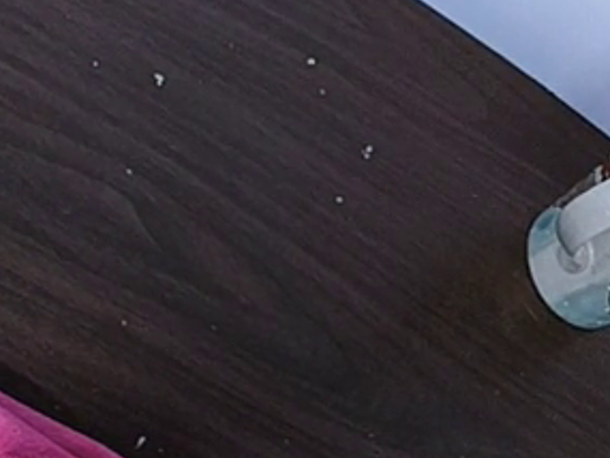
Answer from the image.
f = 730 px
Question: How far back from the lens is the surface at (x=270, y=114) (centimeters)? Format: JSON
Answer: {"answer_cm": 36.2}

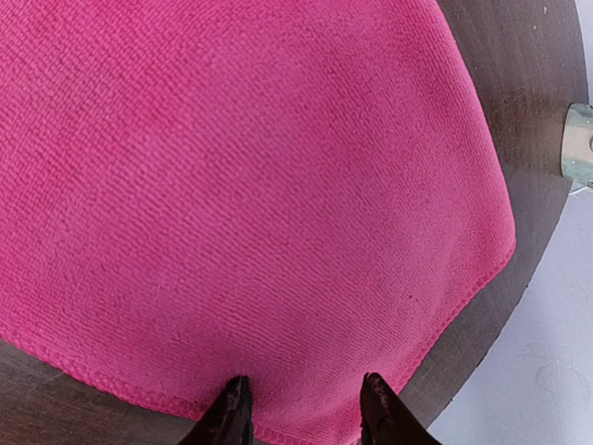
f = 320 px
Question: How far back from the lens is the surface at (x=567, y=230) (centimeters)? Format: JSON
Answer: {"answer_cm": 29.1}

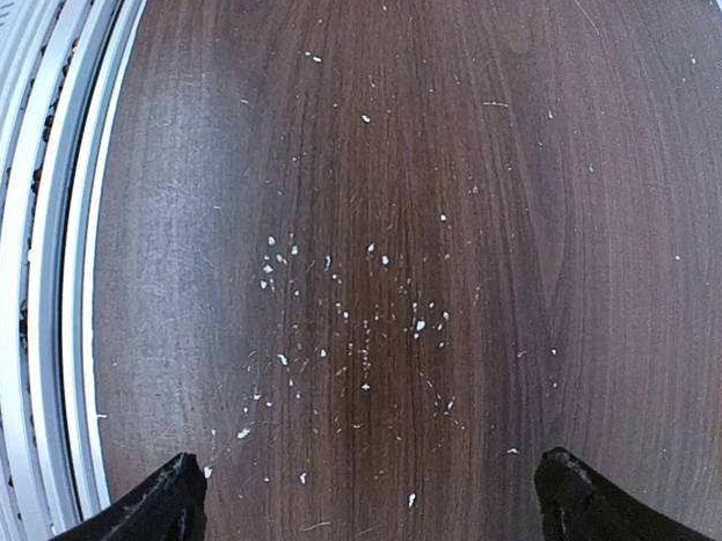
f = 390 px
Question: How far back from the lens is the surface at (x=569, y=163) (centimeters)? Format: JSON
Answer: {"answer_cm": 23.6}

